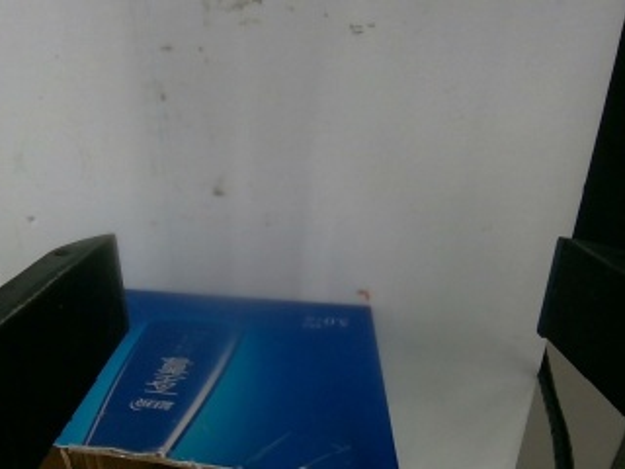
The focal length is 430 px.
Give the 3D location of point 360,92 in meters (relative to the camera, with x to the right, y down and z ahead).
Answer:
(0.032, -0.095, 0.286)

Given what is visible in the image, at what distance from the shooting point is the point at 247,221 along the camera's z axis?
31.8cm

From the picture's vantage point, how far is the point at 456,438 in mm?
377

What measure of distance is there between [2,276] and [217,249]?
190mm

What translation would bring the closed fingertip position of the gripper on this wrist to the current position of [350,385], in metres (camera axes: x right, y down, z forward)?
(0.018, 0.079, 0.130)

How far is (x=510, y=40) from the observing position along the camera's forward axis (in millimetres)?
273

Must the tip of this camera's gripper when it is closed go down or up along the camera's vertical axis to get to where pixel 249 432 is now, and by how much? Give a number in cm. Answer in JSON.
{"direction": "down", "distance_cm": 8.9}

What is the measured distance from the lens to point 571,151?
0.967ft

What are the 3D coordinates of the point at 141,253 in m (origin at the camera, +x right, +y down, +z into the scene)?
(-0.136, 0.015, 0.330)

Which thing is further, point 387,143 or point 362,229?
point 362,229

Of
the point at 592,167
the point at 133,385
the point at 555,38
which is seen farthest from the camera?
the point at 592,167

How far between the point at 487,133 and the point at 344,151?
96 millimetres

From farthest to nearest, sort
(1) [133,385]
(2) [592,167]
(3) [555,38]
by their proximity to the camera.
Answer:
(2) [592,167], (3) [555,38], (1) [133,385]

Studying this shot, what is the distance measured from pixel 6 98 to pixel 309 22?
0.736ft

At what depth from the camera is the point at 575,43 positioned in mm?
273

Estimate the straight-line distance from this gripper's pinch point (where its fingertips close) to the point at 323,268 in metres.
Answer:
0.215

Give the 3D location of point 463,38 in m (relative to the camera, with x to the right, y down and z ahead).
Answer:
(0.096, -0.125, 0.273)

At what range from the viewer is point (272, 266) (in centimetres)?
32.9

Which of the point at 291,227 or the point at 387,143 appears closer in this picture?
the point at 387,143

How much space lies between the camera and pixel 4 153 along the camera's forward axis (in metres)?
0.308

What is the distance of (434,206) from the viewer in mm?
310

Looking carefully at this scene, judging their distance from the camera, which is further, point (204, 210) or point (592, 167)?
point (592, 167)

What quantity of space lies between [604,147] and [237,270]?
0.975 ft

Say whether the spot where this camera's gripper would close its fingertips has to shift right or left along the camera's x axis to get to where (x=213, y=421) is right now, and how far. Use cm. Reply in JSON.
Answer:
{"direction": "left", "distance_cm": 5.3}

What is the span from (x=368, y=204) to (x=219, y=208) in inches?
4.32

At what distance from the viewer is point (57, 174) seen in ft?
1.022

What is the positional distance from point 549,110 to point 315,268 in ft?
0.632
